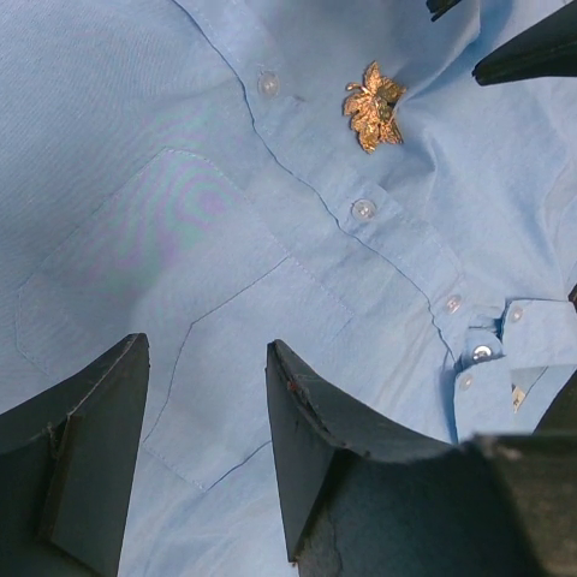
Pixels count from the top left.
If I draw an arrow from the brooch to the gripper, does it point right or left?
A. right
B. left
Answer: B
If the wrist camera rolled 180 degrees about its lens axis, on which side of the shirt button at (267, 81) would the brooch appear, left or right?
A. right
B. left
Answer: B
